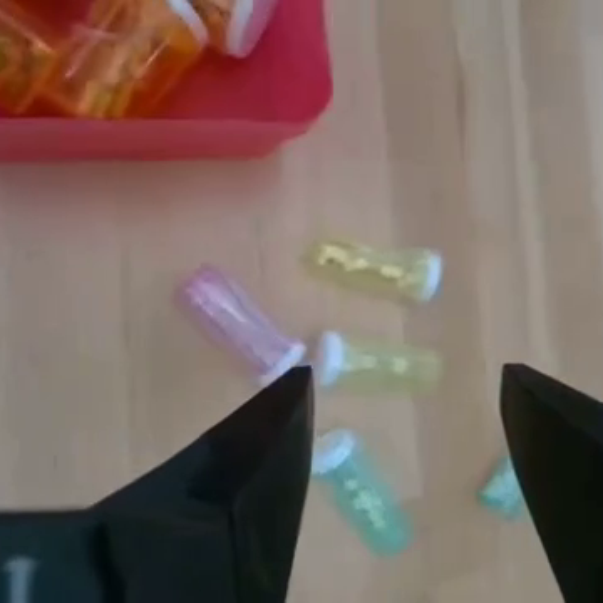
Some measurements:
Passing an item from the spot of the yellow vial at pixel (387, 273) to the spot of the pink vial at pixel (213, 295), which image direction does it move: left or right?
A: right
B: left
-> B
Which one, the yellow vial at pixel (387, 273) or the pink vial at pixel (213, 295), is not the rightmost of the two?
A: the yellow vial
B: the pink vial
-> B
